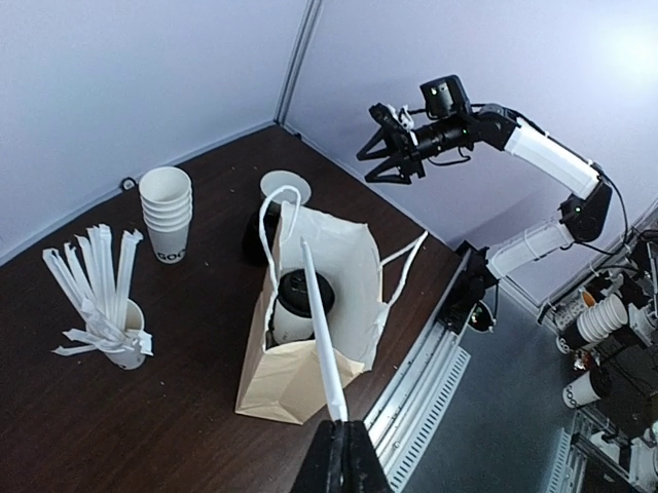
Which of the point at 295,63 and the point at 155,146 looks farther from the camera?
the point at 295,63

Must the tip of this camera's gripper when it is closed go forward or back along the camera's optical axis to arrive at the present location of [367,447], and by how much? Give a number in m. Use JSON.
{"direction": "back", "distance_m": 0.018}

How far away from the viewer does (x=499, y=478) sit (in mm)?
544

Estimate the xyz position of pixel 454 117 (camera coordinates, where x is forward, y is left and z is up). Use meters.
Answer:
(0.541, -0.202, 0.240)

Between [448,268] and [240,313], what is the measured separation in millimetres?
538

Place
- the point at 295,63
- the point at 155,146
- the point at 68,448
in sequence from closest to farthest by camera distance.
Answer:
the point at 68,448 < the point at 155,146 < the point at 295,63

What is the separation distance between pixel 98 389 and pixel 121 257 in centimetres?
23.3

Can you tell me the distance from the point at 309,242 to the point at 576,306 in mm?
806

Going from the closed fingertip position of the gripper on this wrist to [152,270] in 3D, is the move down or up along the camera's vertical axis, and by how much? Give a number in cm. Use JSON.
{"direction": "up", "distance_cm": 2.7}

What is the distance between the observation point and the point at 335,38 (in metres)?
0.835

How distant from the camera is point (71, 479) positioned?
13.03 inches

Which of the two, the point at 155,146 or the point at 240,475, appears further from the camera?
the point at 155,146

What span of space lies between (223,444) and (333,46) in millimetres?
978

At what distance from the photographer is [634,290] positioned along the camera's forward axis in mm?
642

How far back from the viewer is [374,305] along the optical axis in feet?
1.300

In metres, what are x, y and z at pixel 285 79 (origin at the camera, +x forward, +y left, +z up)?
(0.965, 0.162, 0.548)

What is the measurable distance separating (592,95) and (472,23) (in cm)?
31.9

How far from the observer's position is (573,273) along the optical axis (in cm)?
78.6

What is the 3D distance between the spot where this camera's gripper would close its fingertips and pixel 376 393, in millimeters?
543

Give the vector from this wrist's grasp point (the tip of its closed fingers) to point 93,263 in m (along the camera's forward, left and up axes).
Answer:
(0.279, 0.318, 0.045)

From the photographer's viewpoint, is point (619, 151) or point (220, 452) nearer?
point (220, 452)

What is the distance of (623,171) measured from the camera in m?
0.599

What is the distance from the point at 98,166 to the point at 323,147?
26.54 inches

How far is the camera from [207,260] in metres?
0.652

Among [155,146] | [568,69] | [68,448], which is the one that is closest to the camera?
[68,448]

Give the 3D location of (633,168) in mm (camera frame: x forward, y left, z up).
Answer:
(582, -686, 204)

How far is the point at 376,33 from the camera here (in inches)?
30.33
